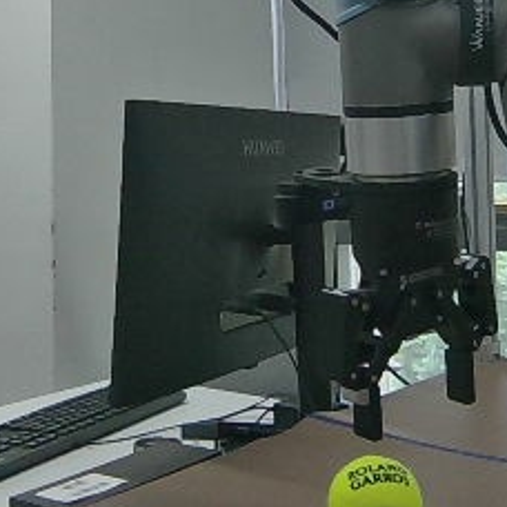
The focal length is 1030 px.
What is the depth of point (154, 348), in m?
1.096
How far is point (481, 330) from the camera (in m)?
0.734
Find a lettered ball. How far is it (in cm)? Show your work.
Location: (374, 494)
Edge pixels: (327, 504), (421, 504)
Apparent span = 421 − 327 = 94 px
Physical span ≈ 6.6 cm
Distance = focal length × physical span / apparent span = 1030 × 6.6 / 94 = 72.3 cm
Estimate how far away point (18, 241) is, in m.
2.505
